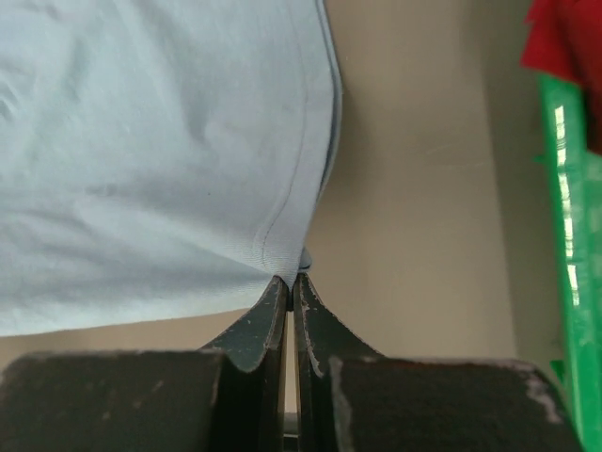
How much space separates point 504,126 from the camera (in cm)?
20.5

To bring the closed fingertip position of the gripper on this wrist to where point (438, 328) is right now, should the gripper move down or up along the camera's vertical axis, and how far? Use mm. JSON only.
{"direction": "down", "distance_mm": 46}

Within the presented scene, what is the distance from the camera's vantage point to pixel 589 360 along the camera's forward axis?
166 millimetres

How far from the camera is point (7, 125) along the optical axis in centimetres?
30.0

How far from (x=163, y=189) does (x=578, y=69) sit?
24.4 cm

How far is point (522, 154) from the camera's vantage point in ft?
0.676

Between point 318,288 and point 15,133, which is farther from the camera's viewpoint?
point 15,133

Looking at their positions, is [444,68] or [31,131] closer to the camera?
[444,68]

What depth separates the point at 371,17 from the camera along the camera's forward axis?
0.211m

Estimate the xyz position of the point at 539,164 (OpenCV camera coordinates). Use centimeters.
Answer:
(13.4, -3.6, 20.4)

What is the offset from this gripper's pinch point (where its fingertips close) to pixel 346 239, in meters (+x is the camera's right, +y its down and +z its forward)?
(0.035, -0.013, 0.101)

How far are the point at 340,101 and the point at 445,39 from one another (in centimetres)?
6.7

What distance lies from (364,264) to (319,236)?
1.41 inches

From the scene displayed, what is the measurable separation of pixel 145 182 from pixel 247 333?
0.729 ft

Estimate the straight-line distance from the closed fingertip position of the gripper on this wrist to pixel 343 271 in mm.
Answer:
112

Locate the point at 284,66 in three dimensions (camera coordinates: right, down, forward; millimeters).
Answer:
(-10, -102, 230)

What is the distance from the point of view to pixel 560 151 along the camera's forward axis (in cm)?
14.9

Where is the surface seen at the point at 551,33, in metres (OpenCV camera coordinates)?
(0.088, -0.069, 0.129)

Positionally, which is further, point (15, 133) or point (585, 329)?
point (15, 133)

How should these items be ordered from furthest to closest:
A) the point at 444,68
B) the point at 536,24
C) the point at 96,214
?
the point at 96,214 > the point at 444,68 > the point at 536,24

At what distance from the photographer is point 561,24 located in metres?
0.126

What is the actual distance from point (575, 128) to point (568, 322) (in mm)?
85

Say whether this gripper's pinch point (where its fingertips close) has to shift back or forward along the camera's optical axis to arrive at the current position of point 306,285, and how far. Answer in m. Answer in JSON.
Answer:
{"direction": "back", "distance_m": 0.024}

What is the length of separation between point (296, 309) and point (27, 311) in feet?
1.075

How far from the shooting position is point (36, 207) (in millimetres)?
313

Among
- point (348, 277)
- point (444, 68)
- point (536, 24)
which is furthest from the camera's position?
point (348, 277)

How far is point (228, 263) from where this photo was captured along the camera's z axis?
0.249 metres
